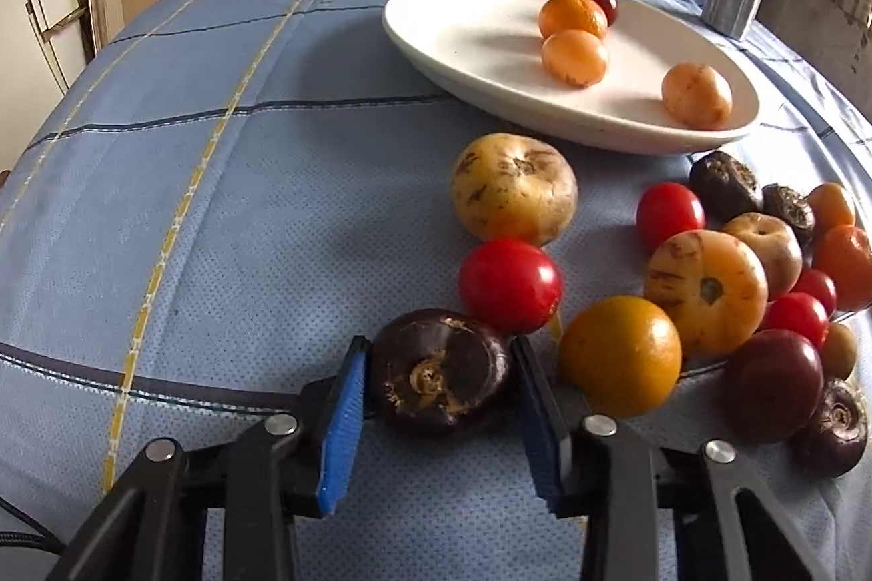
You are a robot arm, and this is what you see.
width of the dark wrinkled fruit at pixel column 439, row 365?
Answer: Approximately 3.8 centimeters.
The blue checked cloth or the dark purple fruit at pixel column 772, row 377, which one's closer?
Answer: The dark purple fruit.
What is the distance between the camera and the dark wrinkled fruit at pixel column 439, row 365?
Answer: Approximately 10.6 centimeters.
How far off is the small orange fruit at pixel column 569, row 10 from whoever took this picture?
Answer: Approximately 22.5 centimeters.
